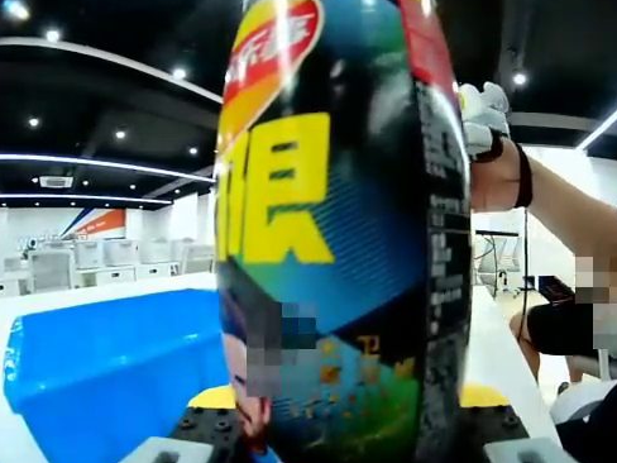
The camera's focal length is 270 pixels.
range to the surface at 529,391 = 12.9 cm.
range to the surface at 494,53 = 179.5 cm.
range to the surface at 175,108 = 316.2 cm.
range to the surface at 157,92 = 271.0 cm.
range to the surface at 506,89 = 231.9 cm.
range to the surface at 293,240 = 4.4 cm.
